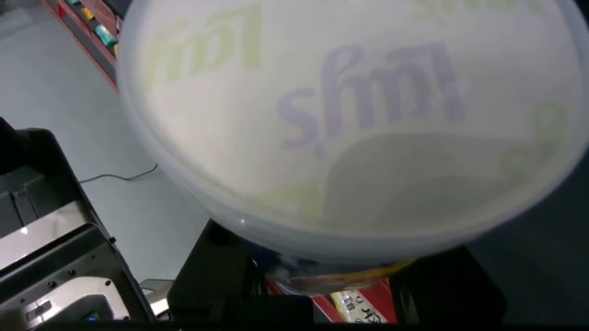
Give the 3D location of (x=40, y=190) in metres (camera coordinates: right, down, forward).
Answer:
(-0.377, 0.038, 0.450)

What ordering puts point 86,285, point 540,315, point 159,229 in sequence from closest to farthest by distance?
point 540,315
point 86,285
point 159,229

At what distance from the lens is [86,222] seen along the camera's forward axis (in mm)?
439

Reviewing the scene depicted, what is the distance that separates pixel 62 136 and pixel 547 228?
1.837 metres

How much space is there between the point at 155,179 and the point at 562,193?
1.433 meters

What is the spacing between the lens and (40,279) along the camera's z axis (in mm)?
393

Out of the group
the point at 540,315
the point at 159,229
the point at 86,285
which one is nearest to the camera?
the point at 540,315

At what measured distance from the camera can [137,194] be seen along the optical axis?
1372mm

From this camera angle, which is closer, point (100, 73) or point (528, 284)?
point (528, 284)

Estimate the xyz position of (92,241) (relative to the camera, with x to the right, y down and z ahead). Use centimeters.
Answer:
(-28.5, 10.9, 42.9)

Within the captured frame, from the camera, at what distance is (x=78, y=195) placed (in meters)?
0.461

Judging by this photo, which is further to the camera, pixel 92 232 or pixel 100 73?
pixel 100 73

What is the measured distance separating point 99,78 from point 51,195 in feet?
4.815

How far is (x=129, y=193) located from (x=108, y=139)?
31.7cm

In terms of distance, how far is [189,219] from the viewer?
4.212ft

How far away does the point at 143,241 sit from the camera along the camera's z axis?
1261mm

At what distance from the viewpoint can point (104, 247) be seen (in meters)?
0.430

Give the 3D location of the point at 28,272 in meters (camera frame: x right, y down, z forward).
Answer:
(-0.343, 0.140, 0.393)

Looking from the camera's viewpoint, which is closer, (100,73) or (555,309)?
(555,309)

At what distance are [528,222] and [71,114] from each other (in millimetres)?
1870

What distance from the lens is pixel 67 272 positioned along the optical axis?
0.403 metres

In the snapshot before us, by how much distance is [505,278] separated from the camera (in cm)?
25.0

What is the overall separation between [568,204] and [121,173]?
152.6 cm
